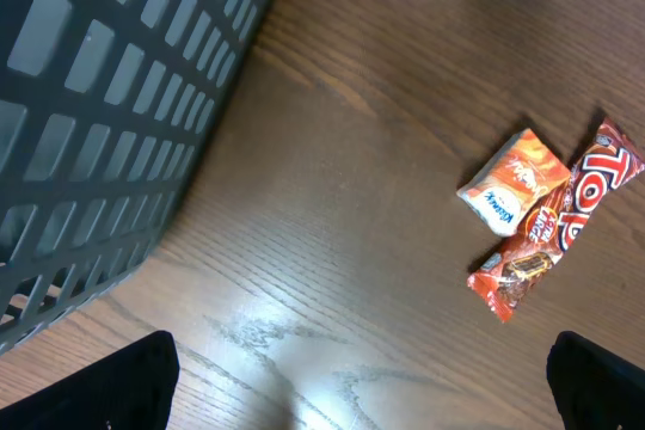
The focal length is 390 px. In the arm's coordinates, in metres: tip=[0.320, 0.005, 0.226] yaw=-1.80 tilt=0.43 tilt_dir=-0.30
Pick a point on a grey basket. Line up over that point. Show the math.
Grey basket: pixel (108, 72)
Going straight down, the gripper lands at: (350, 247)
Error right in the picture ≈ -0.096 m
Error up in the picture ≈ 0.087 m
Picture right, in the arm's axes = (cos(yaw), sin(yaw)) = (cos(-1.80), sin(-1.80)) = (-0.227, -0.974)
Picture up, in the arm's axes = (-sin(yaw), cos(yaw)) = (0.974, -0.227)
Move = error right × picture right + error up × picture up = -0.096 × (-0.227, -0.974) + 0.087 × (0.974, -0.227) = (0.107, 0.074) m
New position = tip + move = (0.320, 0.005) + (0.107, 0.074) = (0.427, 0.079) m
Length of the move = √(0.107² + 0.074²) = 0.130 m
Lined up to begin with (within 0.02 m)? 0.130 ≥ 0.02, so no
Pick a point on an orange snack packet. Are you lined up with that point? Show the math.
Orange snack packet: pixel (523, 172)
Going straight down, the gripper lands at: (350, 247)
Error right in the picture ≈ 0.133 m
Error up in the picture ≈ 0.062 m
Picture right, in the arm's axes = (cos(yaw), sin(yaw)) = (cos(-1.80), sin(-1.80)) = (-0.227, -0.974)
Picture up, in the arm's axes = (-sin(yaw), cos(yaw)) = (0.974, -0.227)
Move = error right × picture right + error up × picture up = 0.133 × (-0.227, -0.974) + 0.062 × (0.974, -0.227) = (0.030, -0.144) m
New position = tip + move = (0.320, 0.005) + (0.030, -0.144) = (0.350, -0.139) m
Length of the move = √(0.030² + (-0.144)²) = 0.147 m
Lined up (within 0.02 m)? 0.147 ≥ 0.02, so no
